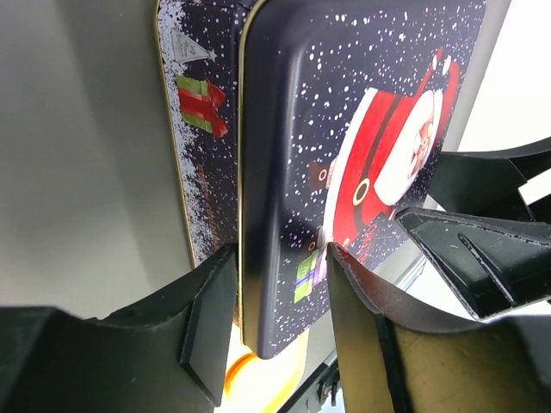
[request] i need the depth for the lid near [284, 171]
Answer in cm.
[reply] About 10.7 centimeters
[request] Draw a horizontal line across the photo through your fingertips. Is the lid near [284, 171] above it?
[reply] Yes
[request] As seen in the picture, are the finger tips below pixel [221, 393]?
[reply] No
